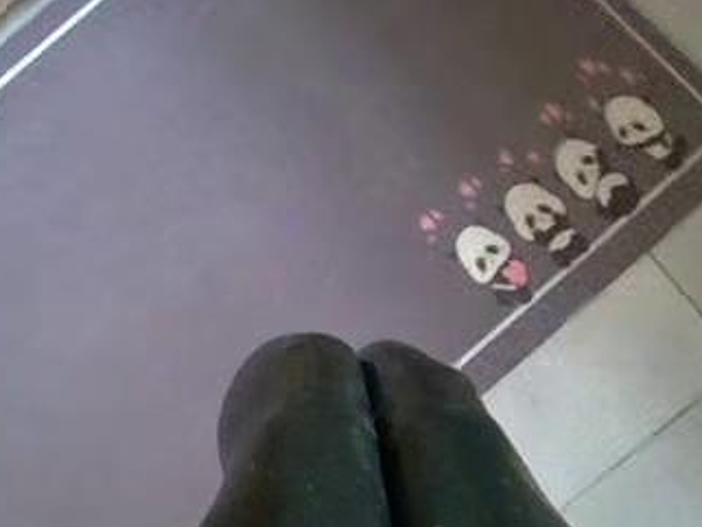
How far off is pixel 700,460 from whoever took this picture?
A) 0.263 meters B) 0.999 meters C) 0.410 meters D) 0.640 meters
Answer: D
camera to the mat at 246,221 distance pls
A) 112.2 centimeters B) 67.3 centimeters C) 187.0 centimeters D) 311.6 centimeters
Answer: B
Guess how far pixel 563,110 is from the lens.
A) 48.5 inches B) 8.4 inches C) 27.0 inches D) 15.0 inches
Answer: C
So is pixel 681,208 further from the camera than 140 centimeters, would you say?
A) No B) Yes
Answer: A
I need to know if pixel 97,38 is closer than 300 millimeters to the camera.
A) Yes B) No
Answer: B
